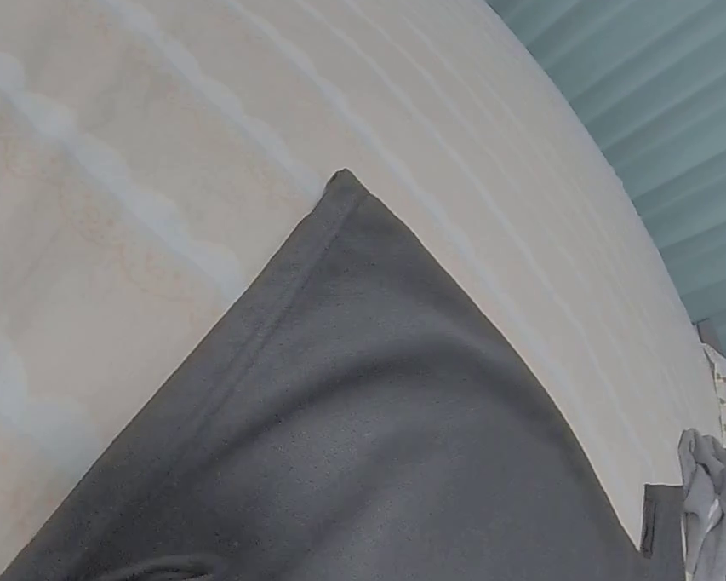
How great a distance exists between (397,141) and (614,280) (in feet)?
1.354

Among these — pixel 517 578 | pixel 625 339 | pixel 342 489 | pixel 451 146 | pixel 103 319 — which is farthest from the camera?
pixel 625 339

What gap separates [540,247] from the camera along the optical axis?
1.256ft

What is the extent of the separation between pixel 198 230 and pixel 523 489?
0.657 ft

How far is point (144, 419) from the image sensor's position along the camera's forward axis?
0.354 feet

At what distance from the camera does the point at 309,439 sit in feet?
0.459

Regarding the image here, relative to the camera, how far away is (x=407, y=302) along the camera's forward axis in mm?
206

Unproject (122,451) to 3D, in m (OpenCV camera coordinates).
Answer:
(-0.063, 0.041, 0.100)

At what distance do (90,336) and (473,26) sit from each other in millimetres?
802

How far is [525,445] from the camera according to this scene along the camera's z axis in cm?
23.4

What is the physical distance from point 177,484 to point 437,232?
20.2cm

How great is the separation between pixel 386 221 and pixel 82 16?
0.169m

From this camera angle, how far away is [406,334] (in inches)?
7.68

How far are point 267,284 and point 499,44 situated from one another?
2.751 feet

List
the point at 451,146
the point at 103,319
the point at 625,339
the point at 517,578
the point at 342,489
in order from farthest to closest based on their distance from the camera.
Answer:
the point at 625,339 → the point at 451,146 → the point at 517,578 → the point at 342,489 → the point at 103,319

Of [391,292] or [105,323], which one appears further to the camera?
[391,292]

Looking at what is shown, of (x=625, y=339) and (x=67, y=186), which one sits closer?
(x=67, y=186)

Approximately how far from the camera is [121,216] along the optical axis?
13.4 centimetres

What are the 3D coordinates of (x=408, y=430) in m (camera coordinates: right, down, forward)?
(0.019, 0.054, 0.173)

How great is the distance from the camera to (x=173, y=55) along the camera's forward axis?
0.619 feet

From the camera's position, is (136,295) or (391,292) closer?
(136,295)

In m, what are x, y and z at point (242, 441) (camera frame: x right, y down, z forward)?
(-0.035, 0.045, 0.123)

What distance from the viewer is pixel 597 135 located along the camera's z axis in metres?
1.432
